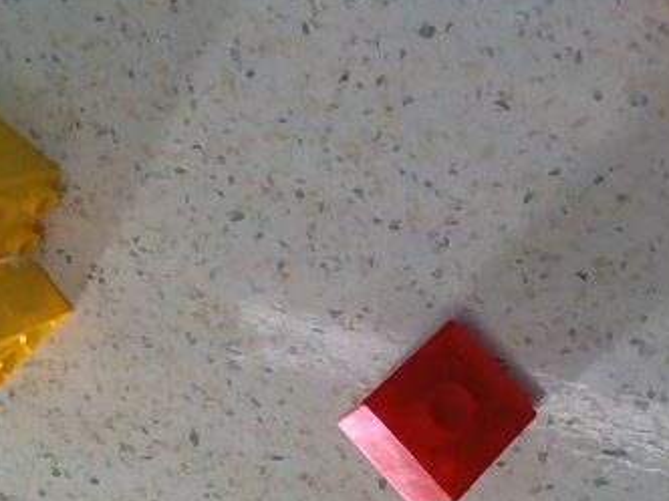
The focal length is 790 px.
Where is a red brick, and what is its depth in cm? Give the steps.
Pixel: (436, 413)
Edges: (381, 476), (506, 359)
Size in the image = sqrt((506 - 381)^2 + (476 - 359)^2) = 171 px
True size ≈ 4.3 cm
Depth = focal length * true size / size in the image = 790 * 4.3 / 171 = 19.9 cm
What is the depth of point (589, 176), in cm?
17.8
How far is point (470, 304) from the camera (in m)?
0.197
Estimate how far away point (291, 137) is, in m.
0.202
